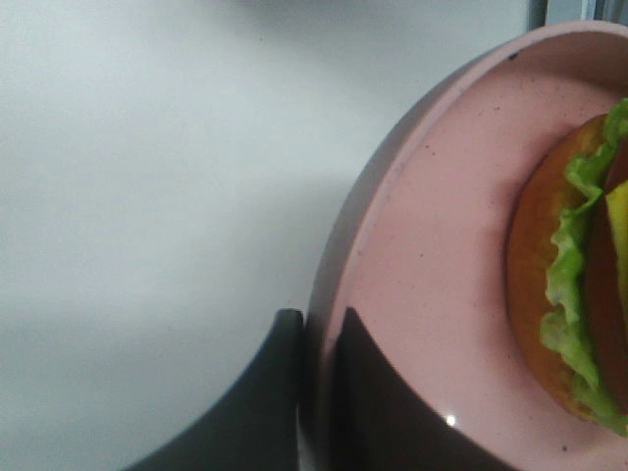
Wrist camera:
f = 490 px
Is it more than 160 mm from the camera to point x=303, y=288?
Yes
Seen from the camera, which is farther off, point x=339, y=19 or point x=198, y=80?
point x=339, y=19
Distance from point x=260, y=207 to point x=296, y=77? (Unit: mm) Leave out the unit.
80
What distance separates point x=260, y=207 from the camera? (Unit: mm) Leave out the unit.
269
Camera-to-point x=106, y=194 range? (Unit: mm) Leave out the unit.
230
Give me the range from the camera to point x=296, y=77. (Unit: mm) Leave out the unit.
285
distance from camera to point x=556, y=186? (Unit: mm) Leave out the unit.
133
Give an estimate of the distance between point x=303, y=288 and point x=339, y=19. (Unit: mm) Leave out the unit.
164
